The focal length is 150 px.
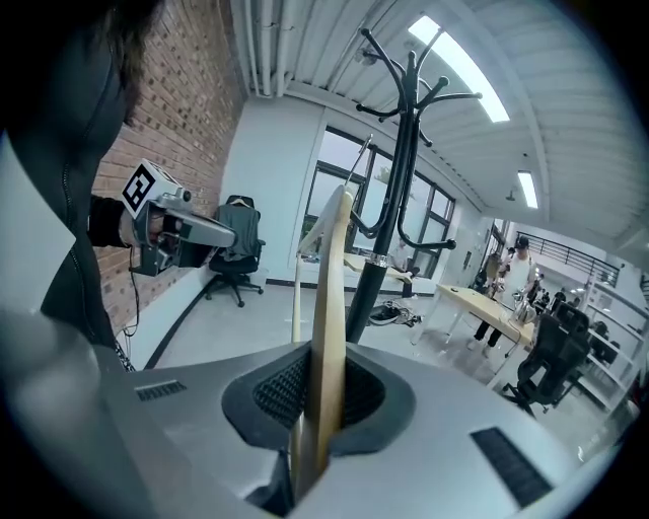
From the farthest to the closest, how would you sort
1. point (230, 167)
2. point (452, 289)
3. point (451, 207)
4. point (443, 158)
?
point (451, 207), point (443, 158), point (230, 167), point (452, 289)

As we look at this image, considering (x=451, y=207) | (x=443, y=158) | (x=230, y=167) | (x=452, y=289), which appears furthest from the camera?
(x=451, y=207)

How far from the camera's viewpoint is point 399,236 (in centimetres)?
288.0

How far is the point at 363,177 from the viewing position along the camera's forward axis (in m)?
2.232

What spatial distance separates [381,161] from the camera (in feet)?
7.398

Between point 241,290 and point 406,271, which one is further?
point 406,271

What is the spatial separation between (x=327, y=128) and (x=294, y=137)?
571 mm

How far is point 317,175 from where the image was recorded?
2.020m

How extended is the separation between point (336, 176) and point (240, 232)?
5.077ft

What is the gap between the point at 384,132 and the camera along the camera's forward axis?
1832mm

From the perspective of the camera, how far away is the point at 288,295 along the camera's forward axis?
2.032 metres

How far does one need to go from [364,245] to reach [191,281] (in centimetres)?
257.9

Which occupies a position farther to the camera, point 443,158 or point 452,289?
point 443,158

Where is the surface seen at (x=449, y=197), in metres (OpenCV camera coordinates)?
(3.076, -1.601, 2.990)

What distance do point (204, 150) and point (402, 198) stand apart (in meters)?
1.614

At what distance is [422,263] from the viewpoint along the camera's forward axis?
133.43 inches

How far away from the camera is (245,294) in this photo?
68.74 inches

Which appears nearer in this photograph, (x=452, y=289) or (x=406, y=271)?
(x=452, y=289)

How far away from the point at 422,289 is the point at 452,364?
234.5 centimetres

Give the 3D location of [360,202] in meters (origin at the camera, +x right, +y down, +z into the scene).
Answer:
(0.580, -0.974, 2.363)

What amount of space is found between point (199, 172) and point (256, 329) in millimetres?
1507

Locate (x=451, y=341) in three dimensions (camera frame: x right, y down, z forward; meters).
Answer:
(1.819, 1.136, 1.675)

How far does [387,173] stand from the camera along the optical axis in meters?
2.361
